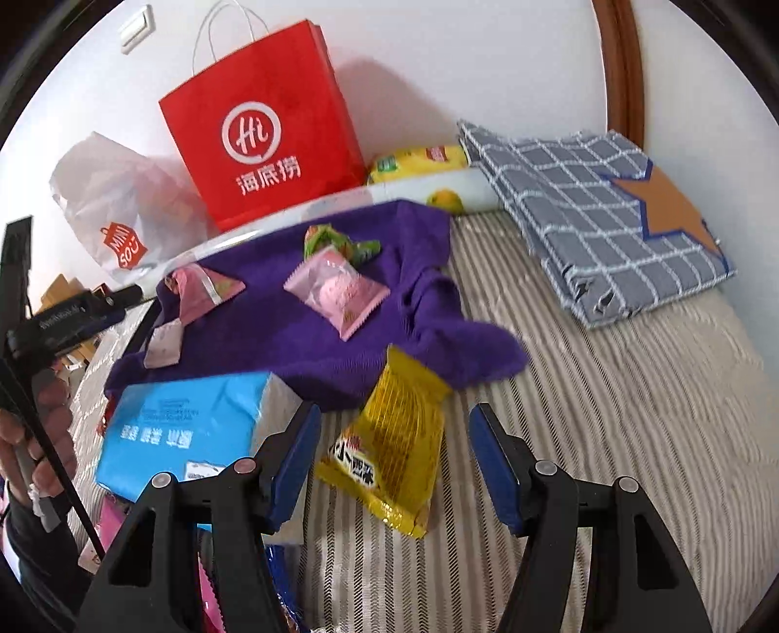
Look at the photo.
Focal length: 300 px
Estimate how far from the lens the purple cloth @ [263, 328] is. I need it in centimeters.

About 25 cm.

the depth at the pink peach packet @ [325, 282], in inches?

About 9 in.

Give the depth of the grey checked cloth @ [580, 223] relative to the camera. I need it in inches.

About 9 in.

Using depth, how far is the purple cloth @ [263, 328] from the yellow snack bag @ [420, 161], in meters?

About 0.29 m.

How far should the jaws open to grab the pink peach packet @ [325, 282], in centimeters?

About 4 cm.

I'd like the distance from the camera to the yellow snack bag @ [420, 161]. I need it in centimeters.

About 35 cm.

